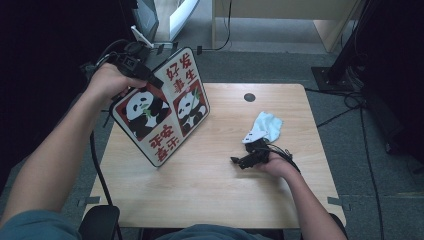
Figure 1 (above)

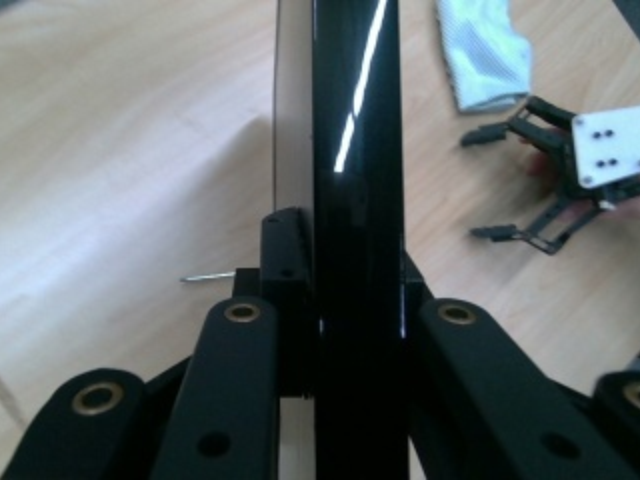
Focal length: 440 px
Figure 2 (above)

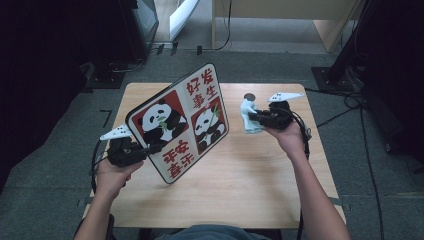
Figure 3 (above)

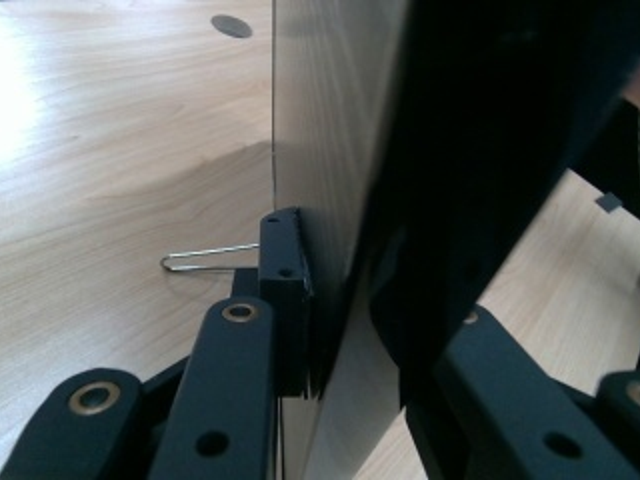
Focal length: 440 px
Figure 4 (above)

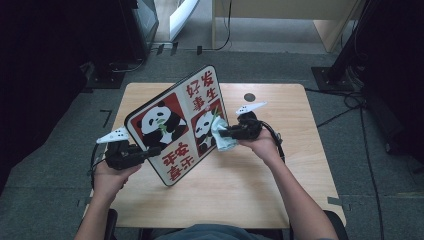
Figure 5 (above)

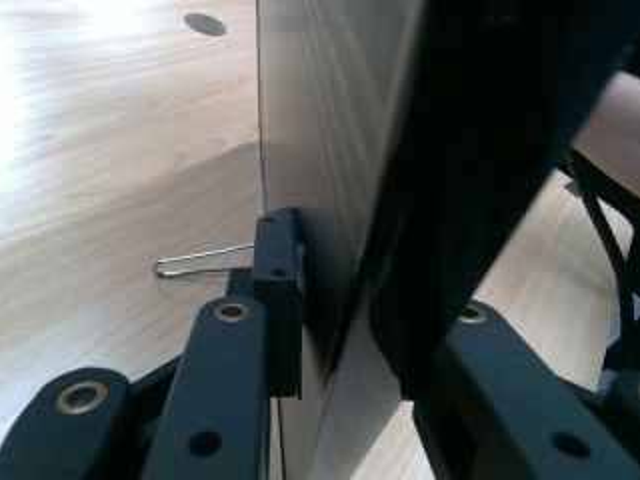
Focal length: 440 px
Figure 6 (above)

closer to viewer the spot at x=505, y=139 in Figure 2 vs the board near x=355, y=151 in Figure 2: The board near x=355, y=151 in Figure 2.
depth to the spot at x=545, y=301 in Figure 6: 399 mm.
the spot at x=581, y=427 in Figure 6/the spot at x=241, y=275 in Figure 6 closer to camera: The spot at x=581, y=427 in Figure 6.
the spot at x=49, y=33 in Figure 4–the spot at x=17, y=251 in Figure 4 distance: 241 mm.
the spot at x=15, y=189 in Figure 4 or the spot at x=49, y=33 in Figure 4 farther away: The spot at x=49, y=33 in Figure 4.
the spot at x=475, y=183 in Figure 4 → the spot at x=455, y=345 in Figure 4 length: 34 mm.
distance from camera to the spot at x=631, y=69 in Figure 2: 526 mm.
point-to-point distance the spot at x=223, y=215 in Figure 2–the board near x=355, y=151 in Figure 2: 294 mm.
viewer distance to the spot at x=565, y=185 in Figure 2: 382 mm.
